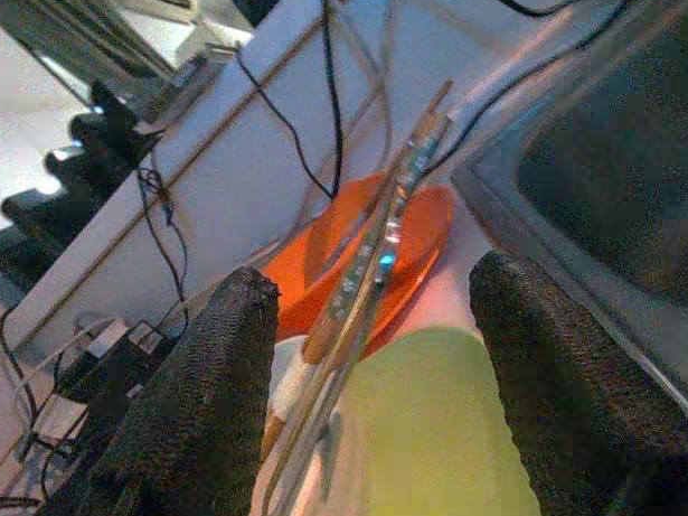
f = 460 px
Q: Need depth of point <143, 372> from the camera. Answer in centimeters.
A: Around 52.5 cm
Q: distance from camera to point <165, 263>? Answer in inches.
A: Around 22.5 in
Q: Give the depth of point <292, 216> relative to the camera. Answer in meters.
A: Around 0.516 m
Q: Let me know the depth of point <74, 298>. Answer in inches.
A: Around 23.9 in
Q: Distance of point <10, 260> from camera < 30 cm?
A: No
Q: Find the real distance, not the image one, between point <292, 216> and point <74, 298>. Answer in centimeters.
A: Around 33.5 cm
